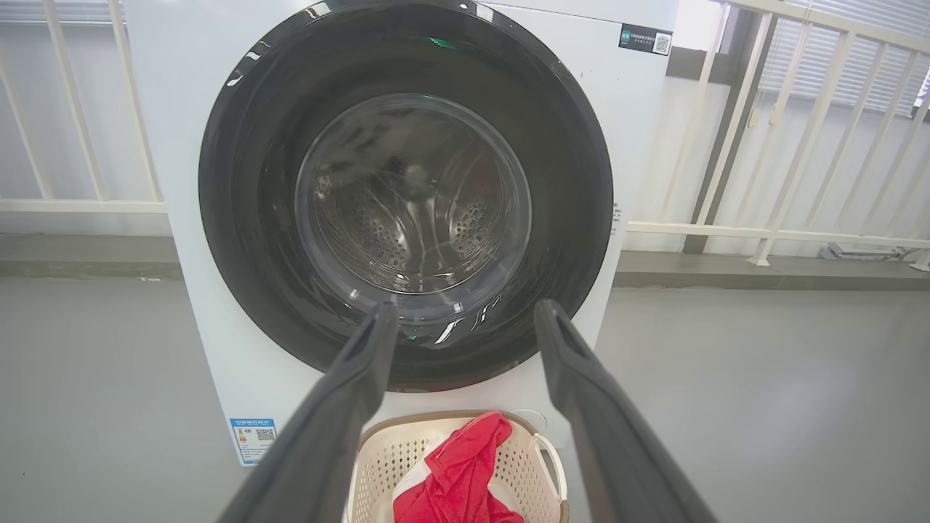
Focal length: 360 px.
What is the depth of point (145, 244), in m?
1.233
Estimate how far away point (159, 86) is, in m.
0.359
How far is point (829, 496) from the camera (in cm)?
59.6
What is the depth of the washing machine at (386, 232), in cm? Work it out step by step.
True span ≈ 57.6 cm
Endpoints: (173, 232), (623, 232)
Span in the image = 623 − 173 = 450 px
Distance from the camera = focal length × true span / span in the image = 360 × 57.6 / 450 = 46.1 cm
